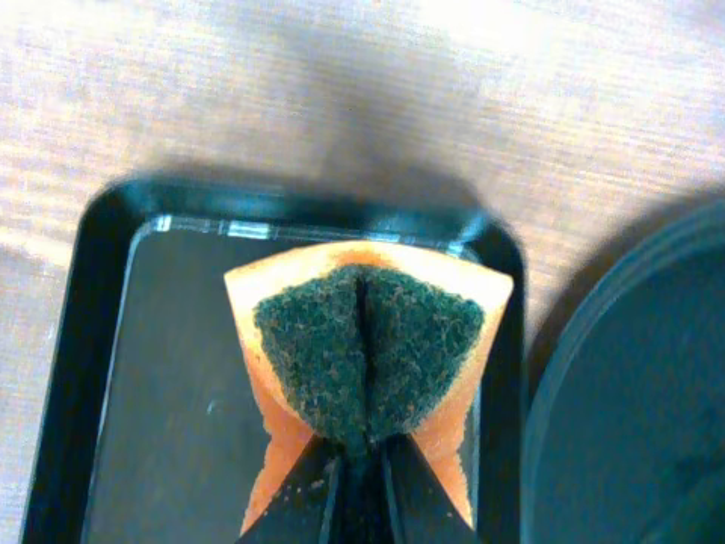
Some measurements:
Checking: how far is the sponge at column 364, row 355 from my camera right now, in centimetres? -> 9.0 centimetres
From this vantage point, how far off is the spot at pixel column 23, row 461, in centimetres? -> 21.0 centimetres
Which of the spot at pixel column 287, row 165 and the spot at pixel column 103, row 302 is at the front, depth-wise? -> the spot at pixel column 103, row 302
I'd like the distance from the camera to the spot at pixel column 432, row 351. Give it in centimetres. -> 9.1 centimetres
